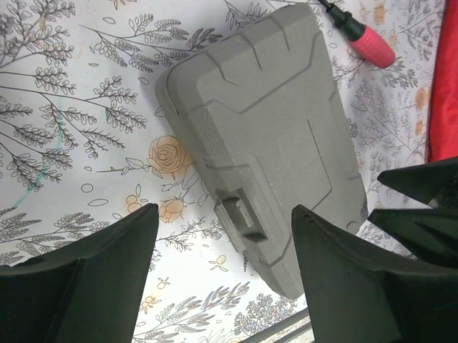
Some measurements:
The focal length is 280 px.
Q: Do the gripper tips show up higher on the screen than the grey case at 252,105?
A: nope
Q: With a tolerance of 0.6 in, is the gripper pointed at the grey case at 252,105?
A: nope
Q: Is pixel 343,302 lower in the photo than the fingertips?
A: yep
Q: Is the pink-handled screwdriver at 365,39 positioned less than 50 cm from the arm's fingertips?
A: yep
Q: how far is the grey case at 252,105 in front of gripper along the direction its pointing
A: 0.055 m
